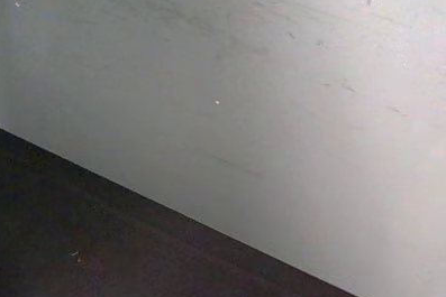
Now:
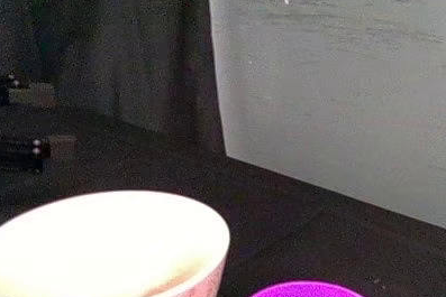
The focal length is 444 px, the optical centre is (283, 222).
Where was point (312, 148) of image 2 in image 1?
[84, 115]
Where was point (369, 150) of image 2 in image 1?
[141, 127]
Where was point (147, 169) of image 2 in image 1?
out of view
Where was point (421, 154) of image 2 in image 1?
[191, 138]
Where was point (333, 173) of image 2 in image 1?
[104, 145]
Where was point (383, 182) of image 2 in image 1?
[154, 161]
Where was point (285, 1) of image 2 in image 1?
out of view
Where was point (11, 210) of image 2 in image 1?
out of view
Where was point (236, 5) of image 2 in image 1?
out of view
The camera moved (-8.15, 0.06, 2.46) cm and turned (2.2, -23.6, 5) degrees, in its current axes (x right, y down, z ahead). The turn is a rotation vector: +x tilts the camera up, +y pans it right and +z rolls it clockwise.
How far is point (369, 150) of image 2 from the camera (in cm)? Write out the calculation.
Same point in image 1: (141, 127)
Lens distortion: small
Corrected for the turn = (141, 127) rotated by (-2.2, 23.6, -5) degrees = (322, 153)
Parallax in x = 322 - 369 = -47 px
Pixels from centre = 322 - 283 = 39 px
Depth = (focal length × move right - pixels from centre × move ahead) / parallax = (444 × (-8.15) - 39 × 2.46) / (-47) = (-3618.6 - 95.94) / (-47) = -3714.54 / (-47) = 79.0 cm
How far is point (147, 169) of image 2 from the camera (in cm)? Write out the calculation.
Same point in image 1: out of view, so can't triangulate
Estimated depth ≈ 54.6 cm
